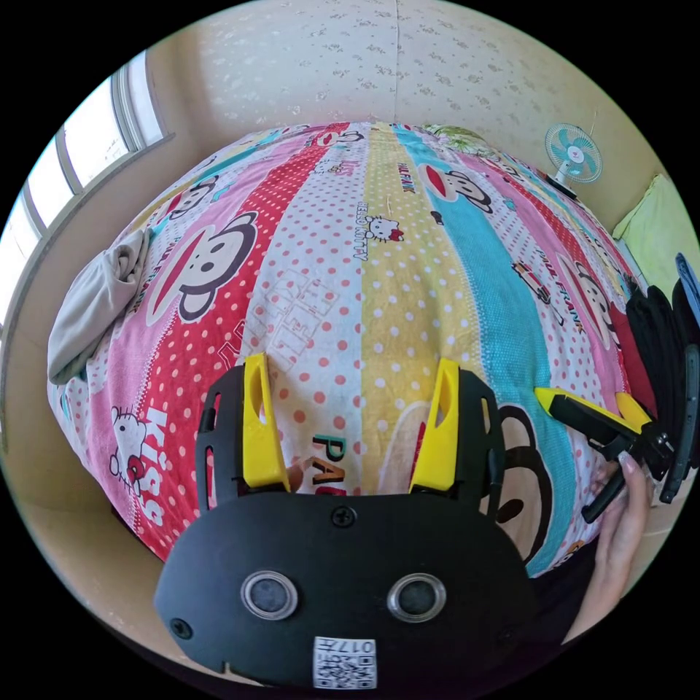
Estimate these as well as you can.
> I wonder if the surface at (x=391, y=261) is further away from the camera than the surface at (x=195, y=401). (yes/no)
Yes
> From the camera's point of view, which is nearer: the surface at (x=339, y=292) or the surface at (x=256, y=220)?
The surface at (x=339, y=292)
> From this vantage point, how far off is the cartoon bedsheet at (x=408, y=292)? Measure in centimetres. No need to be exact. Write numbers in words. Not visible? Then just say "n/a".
Sixteen centimetres
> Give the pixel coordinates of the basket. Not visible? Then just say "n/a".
n/a
